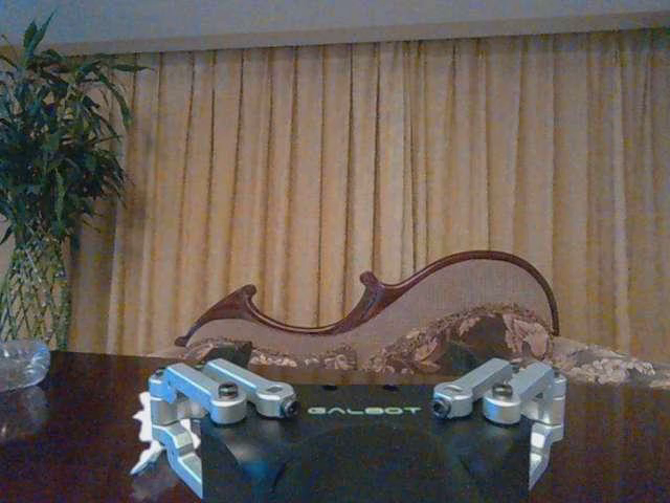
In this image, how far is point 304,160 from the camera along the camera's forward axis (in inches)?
97.07

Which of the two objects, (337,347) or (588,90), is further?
(588,90)

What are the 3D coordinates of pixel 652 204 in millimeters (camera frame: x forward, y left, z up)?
(2222, -1759, 270)

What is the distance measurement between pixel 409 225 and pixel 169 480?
2150 millimetres

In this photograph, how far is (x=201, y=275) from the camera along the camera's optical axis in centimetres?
254.6

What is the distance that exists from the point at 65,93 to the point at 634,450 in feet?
8.388

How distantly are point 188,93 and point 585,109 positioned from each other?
7.776 feet

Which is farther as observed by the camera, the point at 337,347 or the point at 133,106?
the point at 133,106

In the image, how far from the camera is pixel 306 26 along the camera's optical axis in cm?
224.0

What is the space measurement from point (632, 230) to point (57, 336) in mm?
3057

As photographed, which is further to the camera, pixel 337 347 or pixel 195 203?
pixel 195 203

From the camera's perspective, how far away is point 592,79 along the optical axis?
229.9 centimetres

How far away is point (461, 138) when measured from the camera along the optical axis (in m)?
2.380

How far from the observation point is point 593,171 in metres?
2.264

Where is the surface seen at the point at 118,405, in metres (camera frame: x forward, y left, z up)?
(0.483, 0.252, -0.179)

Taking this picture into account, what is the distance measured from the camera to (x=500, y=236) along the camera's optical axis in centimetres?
231.8

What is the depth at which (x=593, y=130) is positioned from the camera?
2.277m

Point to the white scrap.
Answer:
(146, 425)
